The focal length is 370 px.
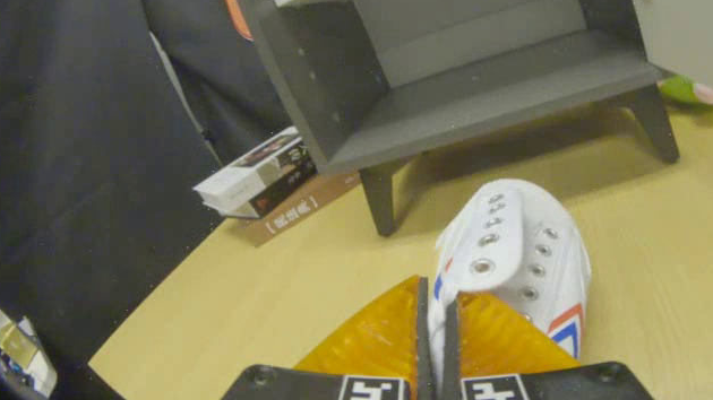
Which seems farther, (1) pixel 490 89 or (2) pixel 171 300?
(2) pixel 171 300

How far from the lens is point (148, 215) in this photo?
0.86 metres

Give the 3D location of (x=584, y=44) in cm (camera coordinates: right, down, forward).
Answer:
(28.7, -22.0, 35.6)

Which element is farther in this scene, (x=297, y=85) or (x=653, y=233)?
(x=297, y=85)

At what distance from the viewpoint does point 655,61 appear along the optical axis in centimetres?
22.0

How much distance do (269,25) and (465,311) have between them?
1.097ft

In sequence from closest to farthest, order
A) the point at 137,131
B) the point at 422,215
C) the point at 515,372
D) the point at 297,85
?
the point at 515,372, the point at 297,85, the point at 422,215, the point at 137,131

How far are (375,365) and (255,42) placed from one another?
33.3cm

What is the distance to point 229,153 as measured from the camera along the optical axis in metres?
1.04

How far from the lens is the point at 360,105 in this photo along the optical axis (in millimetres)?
453

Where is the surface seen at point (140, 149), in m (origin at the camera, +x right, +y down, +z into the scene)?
(-0.596, -0.117, 0.857)

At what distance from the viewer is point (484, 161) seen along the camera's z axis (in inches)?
19.22

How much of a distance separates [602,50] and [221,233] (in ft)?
2.45

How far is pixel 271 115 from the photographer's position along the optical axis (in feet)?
3.04

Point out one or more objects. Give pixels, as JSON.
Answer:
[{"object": "white shoe", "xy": [517, 260]}]

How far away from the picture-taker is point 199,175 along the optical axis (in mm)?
1007

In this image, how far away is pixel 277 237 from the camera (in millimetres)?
585

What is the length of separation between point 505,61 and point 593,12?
0.16 m
